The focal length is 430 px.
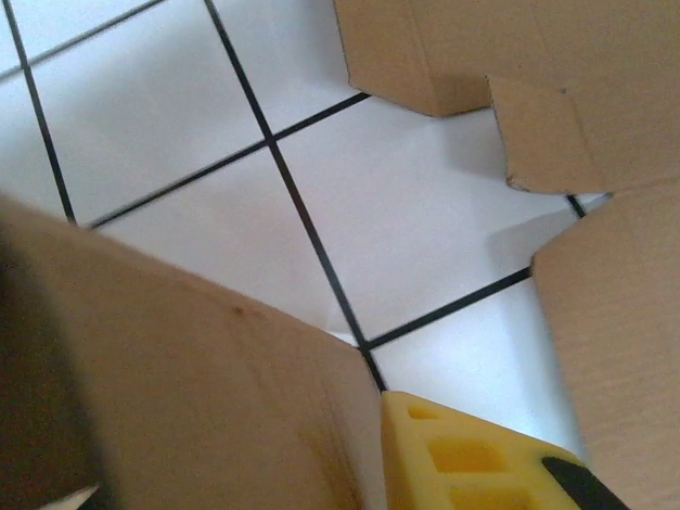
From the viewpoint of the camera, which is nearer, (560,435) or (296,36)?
(560,435)

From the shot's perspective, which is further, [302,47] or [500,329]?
[302,47]

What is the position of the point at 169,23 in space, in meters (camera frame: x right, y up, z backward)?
(-0.085, 0.116, -0.214)

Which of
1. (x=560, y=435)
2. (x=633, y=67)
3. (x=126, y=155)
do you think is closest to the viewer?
(x=560, y=435)

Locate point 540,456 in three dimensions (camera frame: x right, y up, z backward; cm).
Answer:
(3.0, -3.0, -6.3)

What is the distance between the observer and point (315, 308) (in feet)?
0.57

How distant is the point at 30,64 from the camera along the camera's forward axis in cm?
22.0

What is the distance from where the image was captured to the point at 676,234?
0.16 meters

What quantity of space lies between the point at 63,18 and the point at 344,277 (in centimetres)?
20.4

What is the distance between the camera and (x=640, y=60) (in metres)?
0.18

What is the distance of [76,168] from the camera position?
203mm

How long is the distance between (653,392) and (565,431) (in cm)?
3.3

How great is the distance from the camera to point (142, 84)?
8.19 inches

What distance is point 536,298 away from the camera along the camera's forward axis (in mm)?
164

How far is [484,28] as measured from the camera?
186 millimetres

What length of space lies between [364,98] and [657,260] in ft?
0.44

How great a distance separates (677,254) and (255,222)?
0.545 feet

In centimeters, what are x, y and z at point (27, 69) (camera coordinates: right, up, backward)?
(-16.1, 9.5, -21.9)

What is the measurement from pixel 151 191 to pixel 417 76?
0.13 metres

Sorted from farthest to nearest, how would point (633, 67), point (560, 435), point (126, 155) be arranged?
point (126, 155) → point (633, 67) → point (560, 435)

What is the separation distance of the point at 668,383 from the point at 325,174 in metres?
0.15

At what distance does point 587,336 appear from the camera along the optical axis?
0.16m

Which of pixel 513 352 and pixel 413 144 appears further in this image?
pixel 413 144
